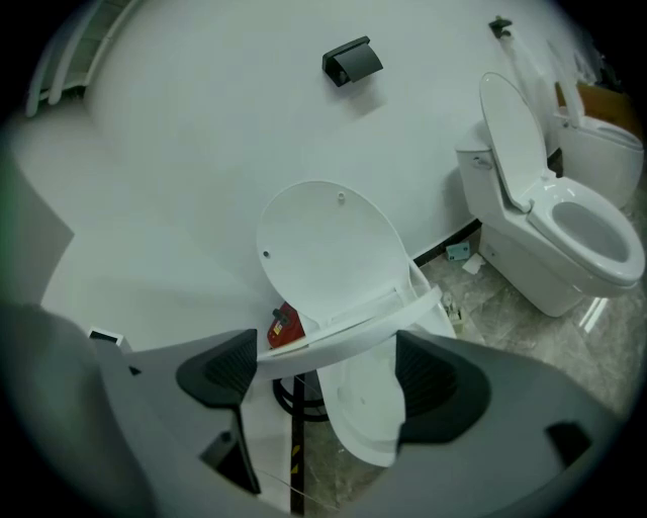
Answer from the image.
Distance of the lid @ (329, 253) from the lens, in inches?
15.5in, roughly.
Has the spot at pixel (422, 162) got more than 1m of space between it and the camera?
No.
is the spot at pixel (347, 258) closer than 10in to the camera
No.
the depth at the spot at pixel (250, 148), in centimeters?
The camera is 49.6cm from the spot at pixel (250, 148).
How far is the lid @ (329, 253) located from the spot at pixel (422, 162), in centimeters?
It's about 59.6cm.
